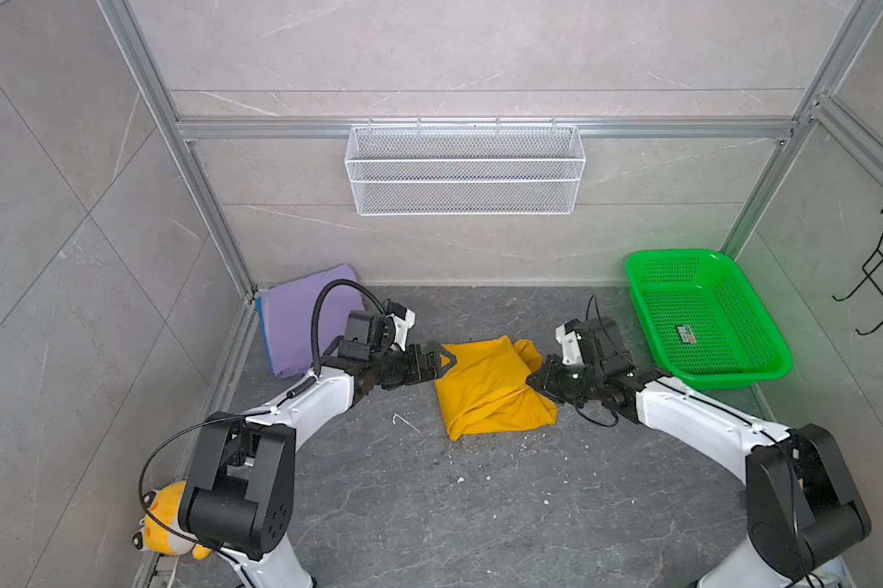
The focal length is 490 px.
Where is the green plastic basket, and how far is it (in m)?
(704, 331), 1.141 m
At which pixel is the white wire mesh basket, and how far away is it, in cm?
(387, 175), 90.0 cm
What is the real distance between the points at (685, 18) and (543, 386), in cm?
65.3
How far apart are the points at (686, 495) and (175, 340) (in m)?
1.02
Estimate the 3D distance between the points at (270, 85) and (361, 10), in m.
0.22
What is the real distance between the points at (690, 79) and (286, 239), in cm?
90.5
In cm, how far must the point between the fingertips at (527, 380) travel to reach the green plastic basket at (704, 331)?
51.2
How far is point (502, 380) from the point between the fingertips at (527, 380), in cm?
10.7
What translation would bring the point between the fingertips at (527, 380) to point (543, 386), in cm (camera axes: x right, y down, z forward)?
0.9, -0.2, -11.1
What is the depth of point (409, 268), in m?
1.22
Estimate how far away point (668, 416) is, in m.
0.61
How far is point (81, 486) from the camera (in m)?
0.73
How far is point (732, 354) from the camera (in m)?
1.09
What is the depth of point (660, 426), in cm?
62.5
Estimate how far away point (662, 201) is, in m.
1.09
